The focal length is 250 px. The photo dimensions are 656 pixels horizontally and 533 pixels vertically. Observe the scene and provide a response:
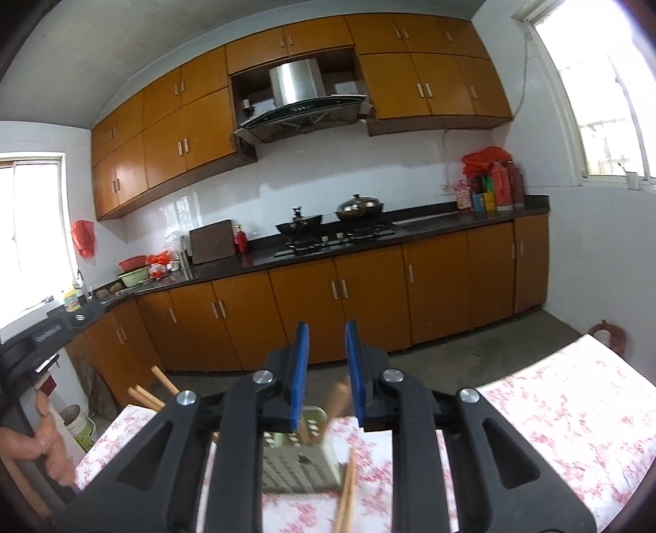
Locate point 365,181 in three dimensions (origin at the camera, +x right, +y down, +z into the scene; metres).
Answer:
(0.275, -0.615, 1.726)

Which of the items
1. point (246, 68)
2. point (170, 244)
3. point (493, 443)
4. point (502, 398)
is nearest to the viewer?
point (493, 443)

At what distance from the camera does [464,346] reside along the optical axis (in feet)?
4.398

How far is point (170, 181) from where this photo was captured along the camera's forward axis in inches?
57.36

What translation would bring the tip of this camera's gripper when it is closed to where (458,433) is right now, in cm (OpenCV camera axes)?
(4.0, 1.5, -7.2)

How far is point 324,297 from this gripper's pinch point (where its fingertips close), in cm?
124.1

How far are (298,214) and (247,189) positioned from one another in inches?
23.95

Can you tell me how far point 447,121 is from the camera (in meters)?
1.394

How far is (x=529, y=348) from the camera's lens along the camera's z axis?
1080 mm

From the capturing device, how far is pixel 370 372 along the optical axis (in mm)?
82

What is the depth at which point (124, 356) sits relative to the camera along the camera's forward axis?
3.903ft

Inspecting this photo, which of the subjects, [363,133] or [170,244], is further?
[170,244]

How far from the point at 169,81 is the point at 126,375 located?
2.139 metres

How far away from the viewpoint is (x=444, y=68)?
116.2 centimetres

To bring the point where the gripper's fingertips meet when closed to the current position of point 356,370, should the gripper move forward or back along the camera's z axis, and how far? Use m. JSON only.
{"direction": "back", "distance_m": 0.045}

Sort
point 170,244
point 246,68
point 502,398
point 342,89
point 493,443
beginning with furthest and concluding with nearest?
1. point 170,244
2. point 342,89
3. point 246,68
4. point 502,398
5. point 493,443

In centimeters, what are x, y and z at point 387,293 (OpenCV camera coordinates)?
(33.0, 14.3, 134.4)

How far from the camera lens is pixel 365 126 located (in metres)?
1.630

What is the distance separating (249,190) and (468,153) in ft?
5.676

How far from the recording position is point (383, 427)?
6.7cm

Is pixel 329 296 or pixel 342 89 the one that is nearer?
pixel 329 296

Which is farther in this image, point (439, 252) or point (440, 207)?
point (440, 207)

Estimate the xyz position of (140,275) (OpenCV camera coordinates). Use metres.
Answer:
(-1.571, 0.069, 1.702)

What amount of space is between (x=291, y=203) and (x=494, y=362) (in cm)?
169.5

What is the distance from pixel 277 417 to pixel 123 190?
2.226 meters

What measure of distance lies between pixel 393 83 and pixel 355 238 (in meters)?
1.032

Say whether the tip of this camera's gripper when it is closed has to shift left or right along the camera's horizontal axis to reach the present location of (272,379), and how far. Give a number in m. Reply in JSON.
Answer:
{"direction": "left", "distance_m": 0.019}
